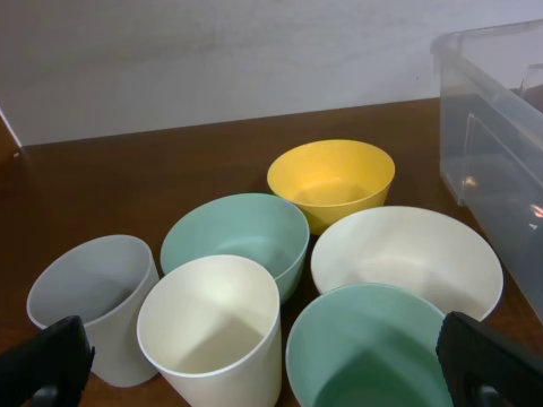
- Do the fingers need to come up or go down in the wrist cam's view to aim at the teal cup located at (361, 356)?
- down
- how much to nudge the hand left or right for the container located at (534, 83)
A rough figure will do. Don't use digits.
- right twenty-six centimetres
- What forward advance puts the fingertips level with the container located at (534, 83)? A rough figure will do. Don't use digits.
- thirty centimetres
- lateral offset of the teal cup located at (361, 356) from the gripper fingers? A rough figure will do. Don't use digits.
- right five centimetres
